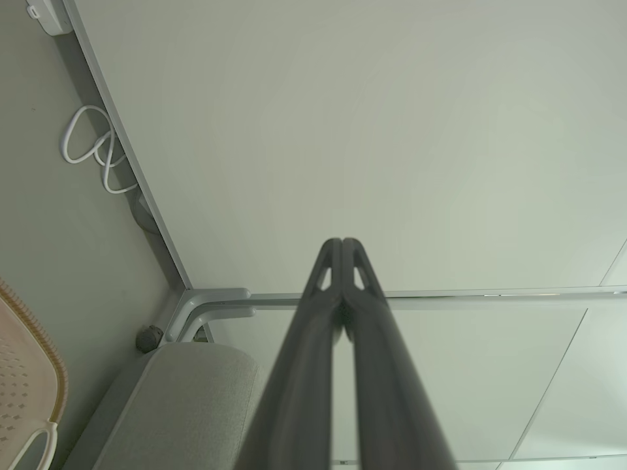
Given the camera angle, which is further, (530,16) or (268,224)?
(268,224)

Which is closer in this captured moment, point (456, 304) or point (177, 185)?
point (177, 185)

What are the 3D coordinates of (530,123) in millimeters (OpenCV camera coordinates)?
(437, -225, 587)

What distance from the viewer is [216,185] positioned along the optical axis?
754 mm

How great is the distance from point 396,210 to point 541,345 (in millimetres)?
715

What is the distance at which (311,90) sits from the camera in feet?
1.991

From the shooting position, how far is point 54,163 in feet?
2.066

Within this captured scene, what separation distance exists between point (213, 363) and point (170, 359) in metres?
0.094

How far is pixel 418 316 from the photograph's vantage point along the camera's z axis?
3.095ft

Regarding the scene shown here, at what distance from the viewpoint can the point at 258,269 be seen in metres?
0.905

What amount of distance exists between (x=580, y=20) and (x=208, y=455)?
971mm

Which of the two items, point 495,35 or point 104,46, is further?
point 104,46

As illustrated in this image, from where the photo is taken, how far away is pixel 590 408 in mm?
1133

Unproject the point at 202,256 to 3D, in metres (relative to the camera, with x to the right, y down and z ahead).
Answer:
(-0.293, 0.057, 0.893)

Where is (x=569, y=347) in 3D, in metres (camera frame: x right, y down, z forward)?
(0.821, 0.366, 0.933)

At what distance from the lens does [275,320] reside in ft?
3.381

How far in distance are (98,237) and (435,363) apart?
103.5cm

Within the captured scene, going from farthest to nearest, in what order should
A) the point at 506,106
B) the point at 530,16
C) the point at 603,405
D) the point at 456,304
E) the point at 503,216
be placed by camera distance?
1. the point at 603,405
2. the point at 456,304
3. the point at 503,216
4. the point at 506,106
5. the point at 530,16

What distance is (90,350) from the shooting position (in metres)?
0.705

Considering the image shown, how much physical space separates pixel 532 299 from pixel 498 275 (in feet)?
0.453

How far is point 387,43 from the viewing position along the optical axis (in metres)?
0.544

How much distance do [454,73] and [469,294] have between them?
1.977 ft

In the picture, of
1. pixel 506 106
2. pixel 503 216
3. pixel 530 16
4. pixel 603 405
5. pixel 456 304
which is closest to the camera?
pixel 530 16
